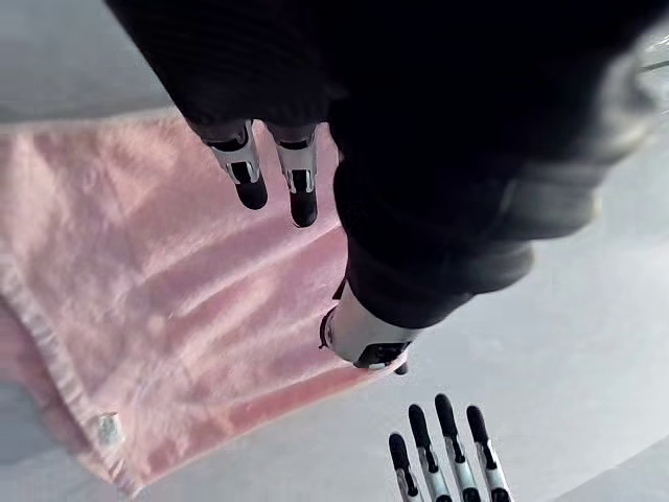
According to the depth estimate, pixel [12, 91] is 21.5 centimetres from the camera.
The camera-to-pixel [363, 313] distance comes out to 9.3 centimetres.
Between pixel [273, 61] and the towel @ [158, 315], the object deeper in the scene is the towel @ [158, 315].
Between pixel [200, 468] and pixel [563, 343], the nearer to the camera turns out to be pixel [200, 468].
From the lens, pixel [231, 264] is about 25.3 centimetres away.
